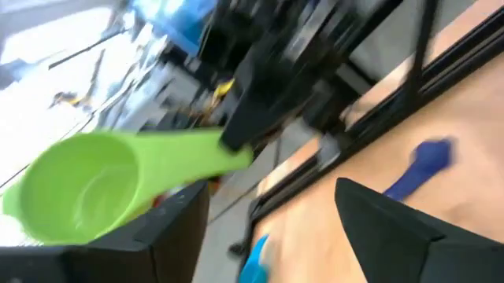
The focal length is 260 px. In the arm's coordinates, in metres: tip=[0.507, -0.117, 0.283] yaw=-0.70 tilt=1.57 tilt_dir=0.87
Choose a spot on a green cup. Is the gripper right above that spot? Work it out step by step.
Green cup: pixel (90, 185)
Where the gripper would land: below the image
Error right in the image ≈ -0.095 m
Error up in the image ≈ 0.052 m
Image right, in the arm's axes = (cos(yaw), sin(yaw)) = (cos(-0.70), sin(-0.70)) = (0.765, -0.644)
Image up, in the arm's axes = (-sin(yaw), cos(yaw)) = (0.644, 0.765)
Move = error right × image right + error up × image up = -0.095 × (0.765, -0.644) + 0.052 × (0.644, 0.765) = (-0.039, 0.101) m
New position = tip + move = (0.507, -0.117) + (-0.039, 0.101) = (0.468, -0.016) m
Distance to move = √((-0.039)² + 0.101²) = 0.108 m
Lined up (within 0.02 m)? 0.108 ≥ 0.02, so no
